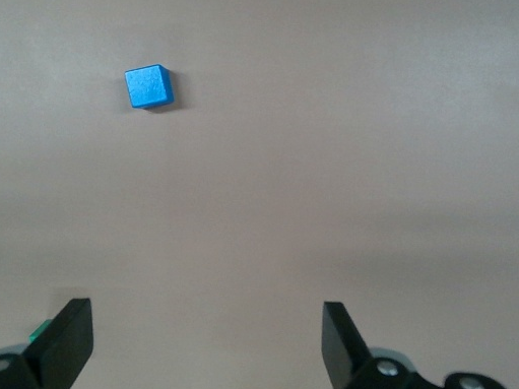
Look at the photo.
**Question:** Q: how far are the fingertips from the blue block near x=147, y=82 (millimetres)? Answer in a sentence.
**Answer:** The distance from the fingertips to the blue block near x=147, y=82 is 407 mm.

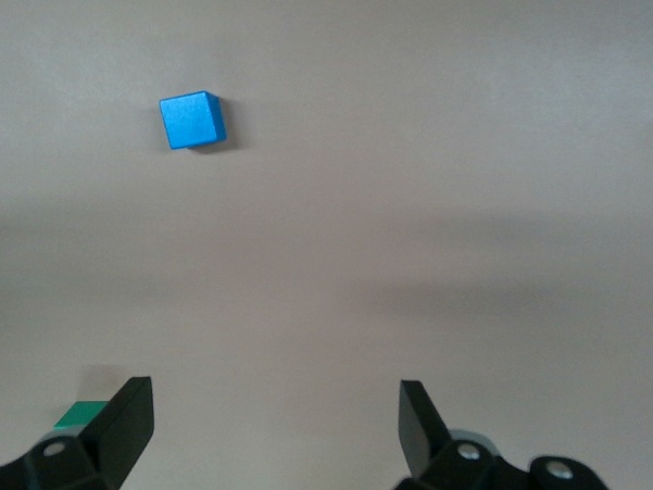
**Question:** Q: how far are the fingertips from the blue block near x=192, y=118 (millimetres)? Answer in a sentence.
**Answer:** The distance from the fingertips to the blue block near x=192, y=118 is 323 mm.

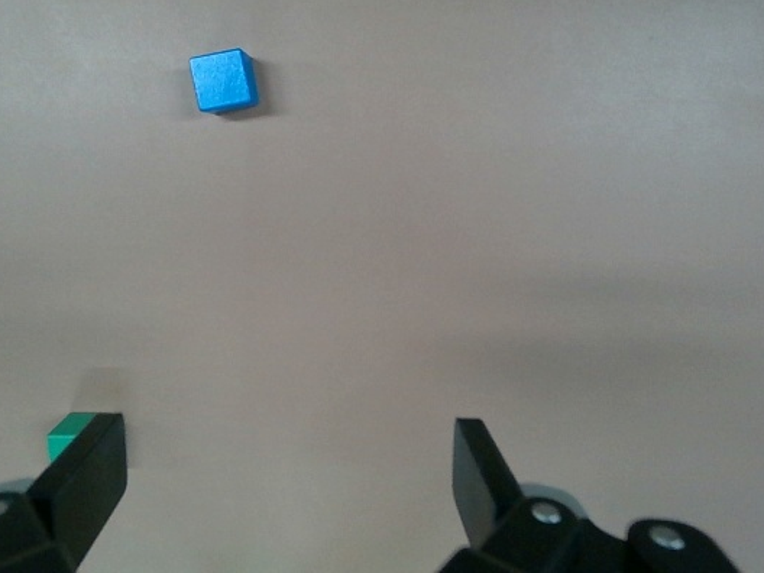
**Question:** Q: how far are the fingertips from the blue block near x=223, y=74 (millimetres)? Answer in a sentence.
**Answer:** The distance from the fingertips to the blue block near x=223, y=74 is 405 mm.

